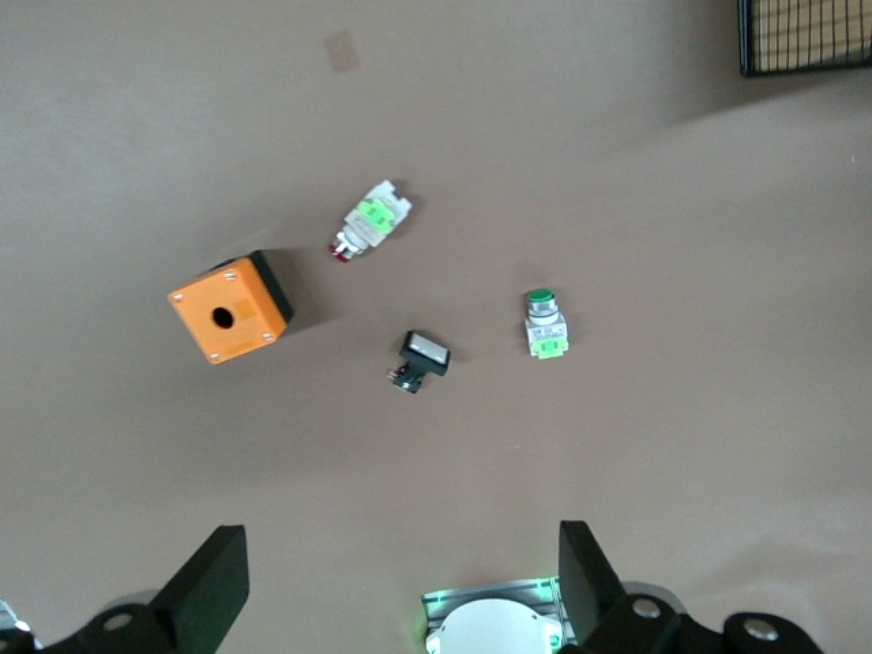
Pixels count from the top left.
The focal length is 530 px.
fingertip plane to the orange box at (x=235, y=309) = 31.6 cm.
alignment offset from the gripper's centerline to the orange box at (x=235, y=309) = Left by 17.5 cm, then up by 5.5 cm.
